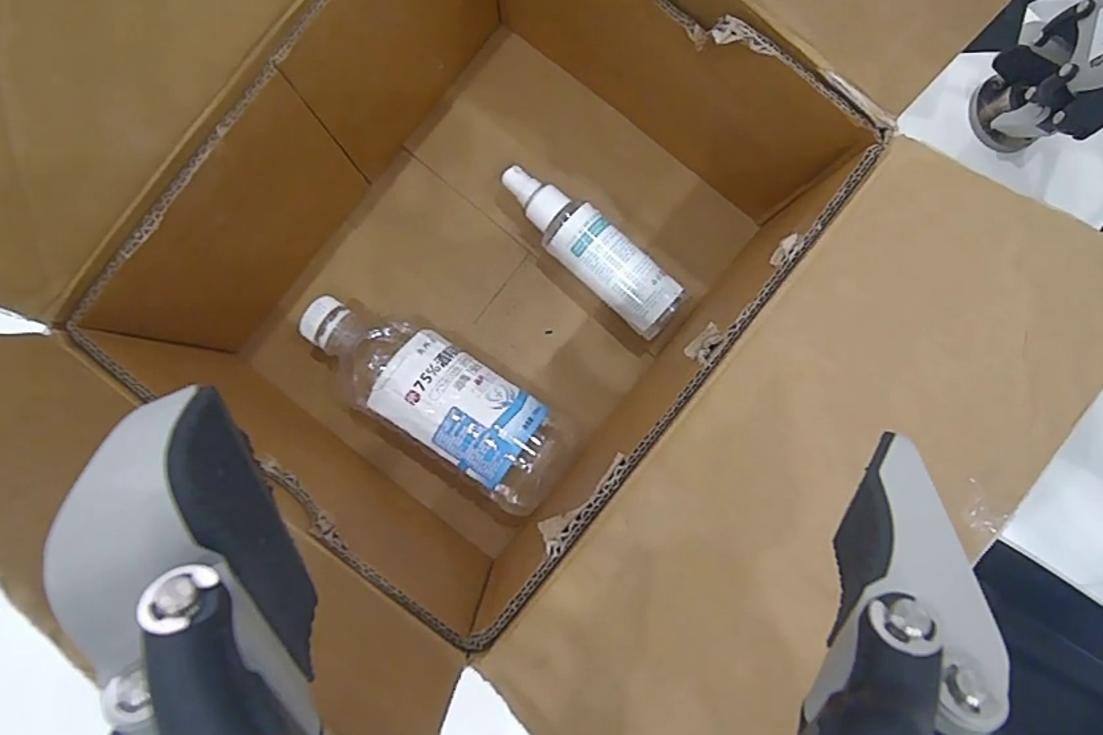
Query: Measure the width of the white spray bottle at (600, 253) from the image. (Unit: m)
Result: 0.040
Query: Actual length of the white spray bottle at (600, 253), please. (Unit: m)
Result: 0.142
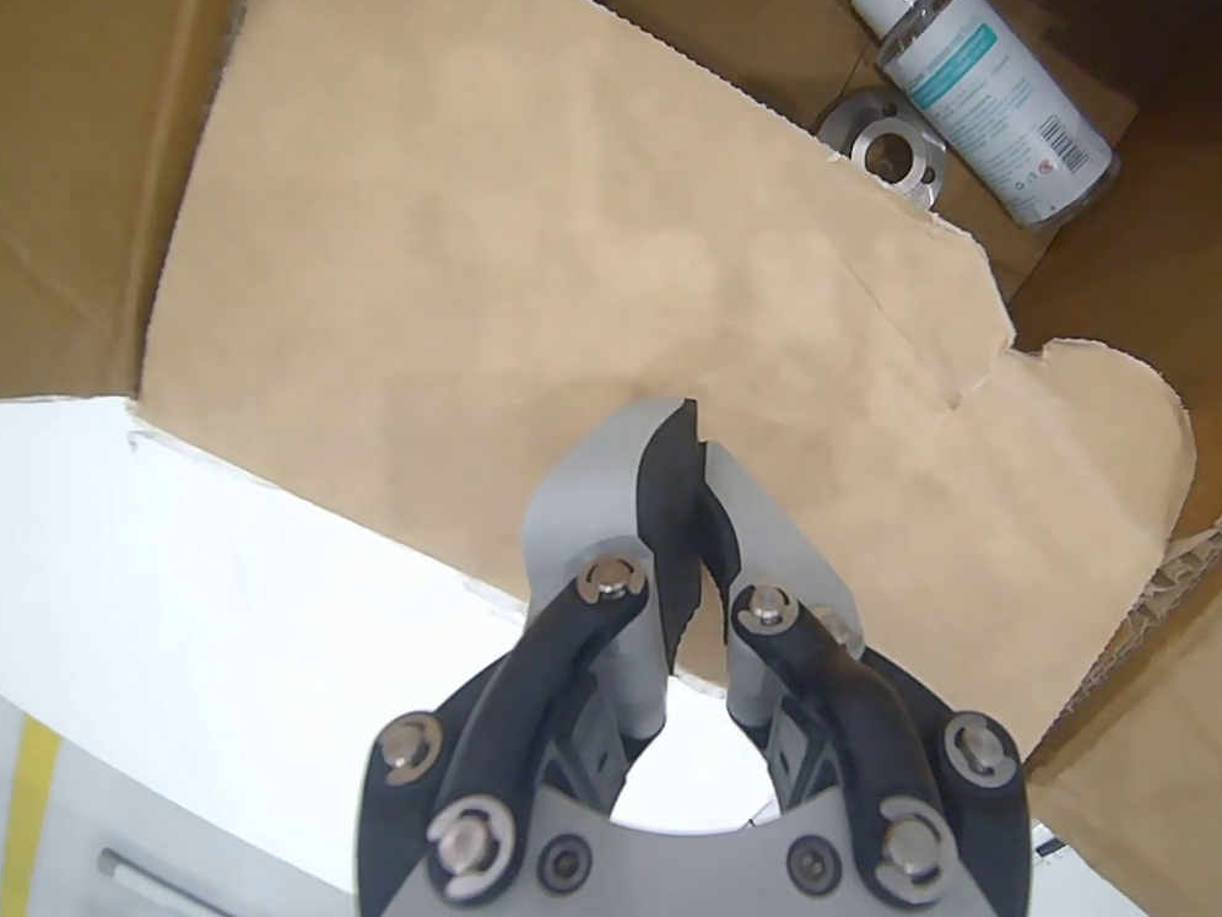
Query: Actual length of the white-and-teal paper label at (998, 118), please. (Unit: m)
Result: 0.083
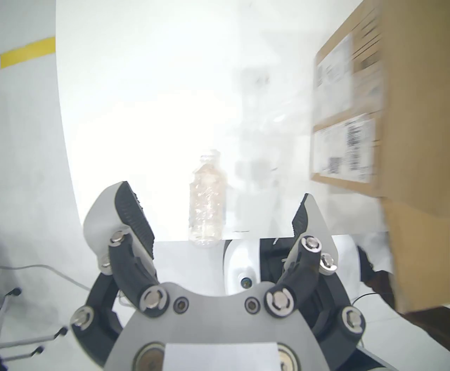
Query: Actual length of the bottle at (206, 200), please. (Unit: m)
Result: 0.177
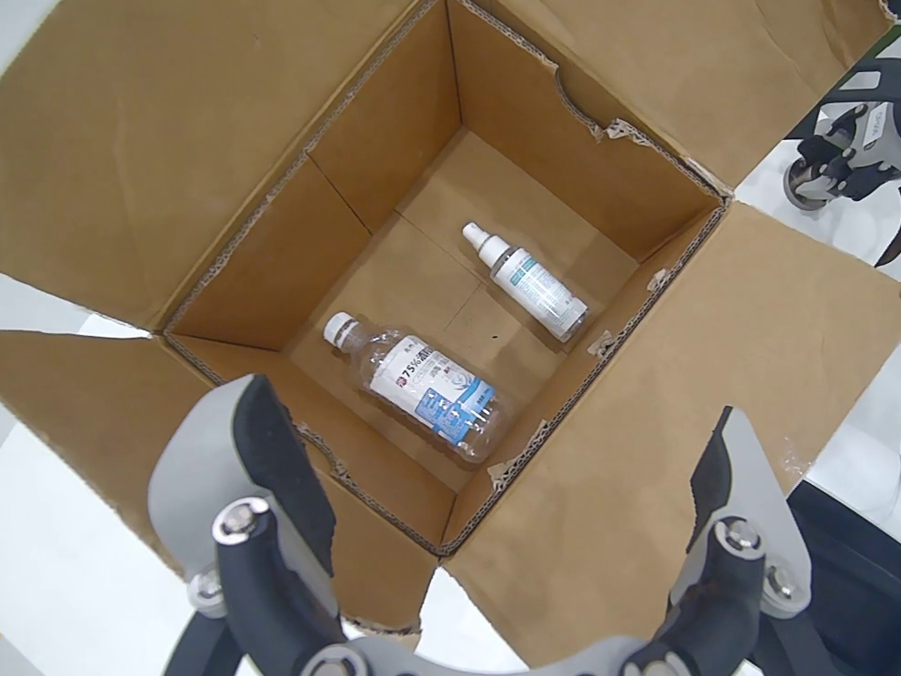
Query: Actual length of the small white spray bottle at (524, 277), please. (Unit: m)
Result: 0.141
